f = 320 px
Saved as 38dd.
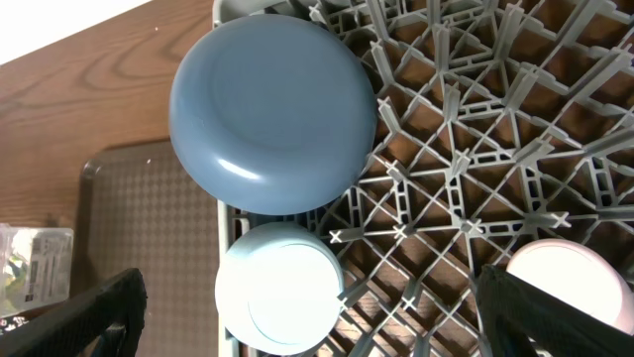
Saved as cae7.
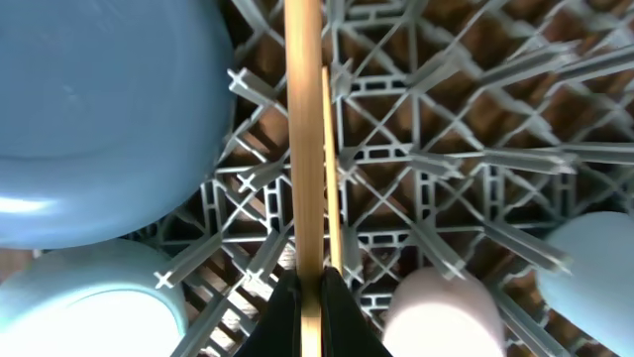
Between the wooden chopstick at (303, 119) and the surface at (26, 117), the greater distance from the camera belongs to the surface at (26, 117).
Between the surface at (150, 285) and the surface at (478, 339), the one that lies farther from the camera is the surface at (150, 285).
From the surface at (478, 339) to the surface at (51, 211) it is 20.9 cm.
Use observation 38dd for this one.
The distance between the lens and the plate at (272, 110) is 26.5 cm.
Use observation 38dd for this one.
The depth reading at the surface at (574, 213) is 27.6 cm.
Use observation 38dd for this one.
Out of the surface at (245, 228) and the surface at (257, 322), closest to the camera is the surface at (257, 322).
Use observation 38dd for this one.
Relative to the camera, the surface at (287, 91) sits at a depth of 27.2 cm.
